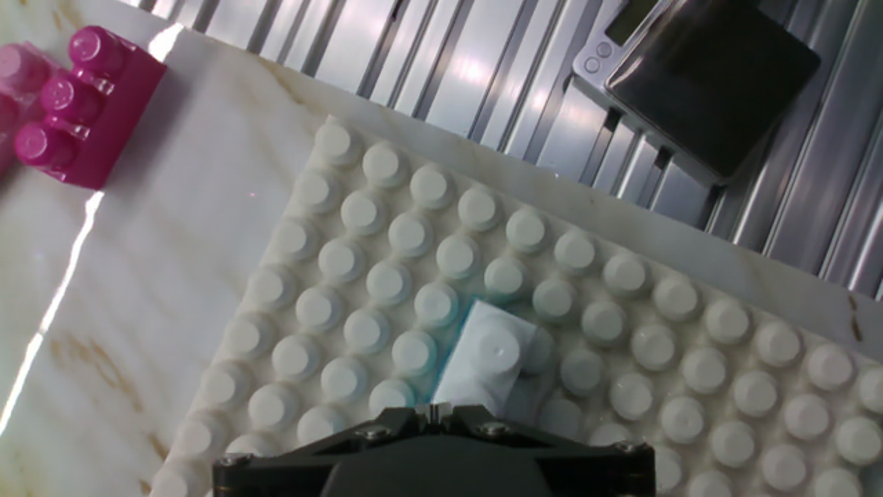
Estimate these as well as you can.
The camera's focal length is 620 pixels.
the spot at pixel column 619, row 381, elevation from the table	3.6 centimetres
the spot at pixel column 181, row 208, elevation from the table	0.0 centimetres
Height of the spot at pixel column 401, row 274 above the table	3.9 centimetres
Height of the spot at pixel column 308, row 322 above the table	3.9 centimetres
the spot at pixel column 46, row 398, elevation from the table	0.0 centimetres
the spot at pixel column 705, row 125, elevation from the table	1.6 centimetres
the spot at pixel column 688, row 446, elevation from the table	3.1 centimetres
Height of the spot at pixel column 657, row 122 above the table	1.6 centimetres
